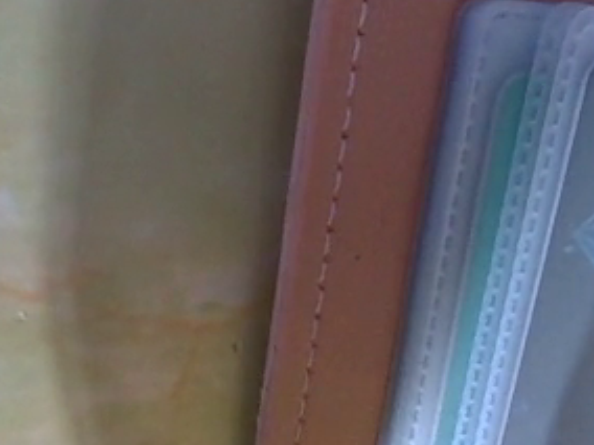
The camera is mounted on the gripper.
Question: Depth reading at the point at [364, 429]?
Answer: 85 mm

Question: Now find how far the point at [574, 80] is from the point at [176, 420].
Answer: 51 mm

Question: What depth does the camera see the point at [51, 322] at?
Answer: 75 mm

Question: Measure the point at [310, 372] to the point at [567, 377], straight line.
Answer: 29 mm

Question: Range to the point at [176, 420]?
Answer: 83 mm

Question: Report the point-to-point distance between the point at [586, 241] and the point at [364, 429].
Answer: 30 mm

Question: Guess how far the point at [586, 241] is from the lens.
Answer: 83 mm

